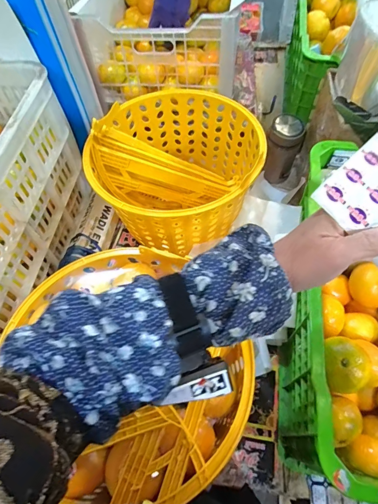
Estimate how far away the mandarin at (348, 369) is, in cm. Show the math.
Edges: (346, 337), (346, 394)
Actual size ≈ 7.4 cm
Size in the image = 394 − 337 = 57 px
Focal length ≈ 330 px
Distance from the camera = focal length × actual size ÷ size in the image = 330 × 7.4 ÷ 57 = 42.8 cm
